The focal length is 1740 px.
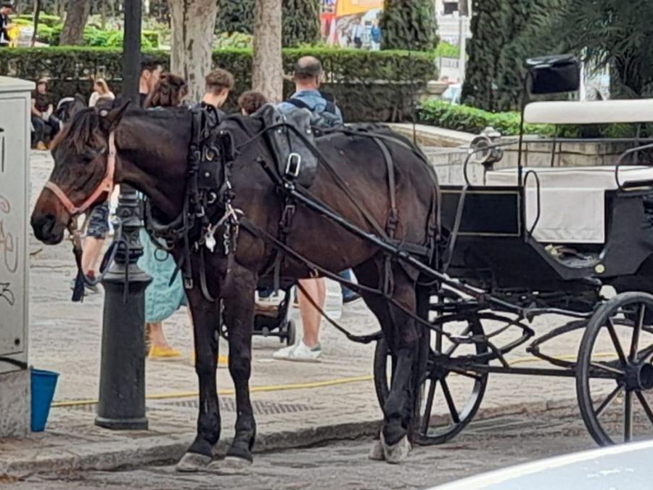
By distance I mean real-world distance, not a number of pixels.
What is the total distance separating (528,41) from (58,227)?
619 inches

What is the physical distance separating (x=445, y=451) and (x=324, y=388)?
6.30 feet

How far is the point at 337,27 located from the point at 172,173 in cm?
4241

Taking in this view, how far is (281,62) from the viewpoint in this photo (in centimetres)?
2988

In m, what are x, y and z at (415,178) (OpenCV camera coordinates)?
(0.49, -0.37, 9.65)

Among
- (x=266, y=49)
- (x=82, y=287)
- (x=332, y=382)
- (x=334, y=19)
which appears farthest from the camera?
(x=334, y=19)

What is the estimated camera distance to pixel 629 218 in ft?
31.5

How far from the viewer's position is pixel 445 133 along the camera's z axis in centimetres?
2582

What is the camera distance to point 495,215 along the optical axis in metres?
9.55

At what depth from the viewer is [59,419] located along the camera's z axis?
394 inches

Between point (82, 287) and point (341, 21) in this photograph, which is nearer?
point (82, 287)

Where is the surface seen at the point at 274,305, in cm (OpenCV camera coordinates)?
(-39, 45, 1316)

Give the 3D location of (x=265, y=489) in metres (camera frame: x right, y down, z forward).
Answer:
(-0.30, 1.21, 8.66)

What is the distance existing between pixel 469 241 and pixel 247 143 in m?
1.54

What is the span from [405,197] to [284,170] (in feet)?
3.35

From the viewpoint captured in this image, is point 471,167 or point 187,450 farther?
point 471,167

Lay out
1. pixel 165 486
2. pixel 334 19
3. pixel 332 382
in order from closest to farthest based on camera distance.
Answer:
pixel 165 486
pixel 332 382
pixel 334 19

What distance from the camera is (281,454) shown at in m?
9.92

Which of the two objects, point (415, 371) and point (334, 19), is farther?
point (334, 19)

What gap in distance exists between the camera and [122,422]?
978 centimetres

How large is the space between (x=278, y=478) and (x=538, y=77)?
2.54 meters

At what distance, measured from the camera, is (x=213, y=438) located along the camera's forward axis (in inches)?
353

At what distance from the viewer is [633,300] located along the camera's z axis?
9333 millimetres
